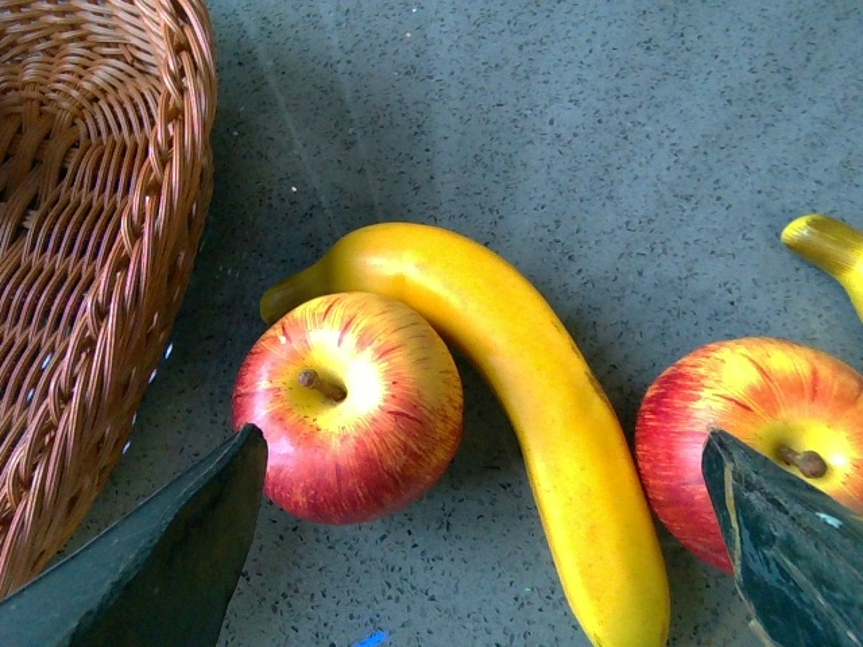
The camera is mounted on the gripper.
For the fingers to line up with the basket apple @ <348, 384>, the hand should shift 3.3 centimetres to the left.
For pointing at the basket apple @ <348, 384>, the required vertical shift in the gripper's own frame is down.
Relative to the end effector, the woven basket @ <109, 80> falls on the left.
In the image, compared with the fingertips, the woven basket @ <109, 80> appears higher.
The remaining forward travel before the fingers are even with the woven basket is 20.0 centimetres.
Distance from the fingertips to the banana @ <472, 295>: 9.3 centimetres.
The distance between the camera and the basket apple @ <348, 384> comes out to 15.9 centimetres.
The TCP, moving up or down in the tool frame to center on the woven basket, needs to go 4.6 centimetres up.
